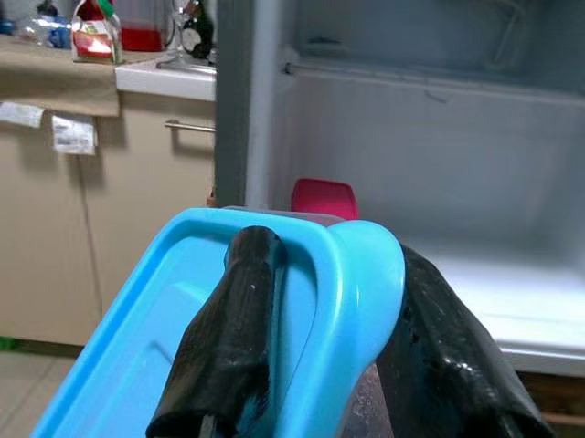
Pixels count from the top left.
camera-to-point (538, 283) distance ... 42 cm.
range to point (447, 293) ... 7 cm.
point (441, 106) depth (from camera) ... 43 cm.
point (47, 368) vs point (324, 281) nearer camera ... Point (324, 281).
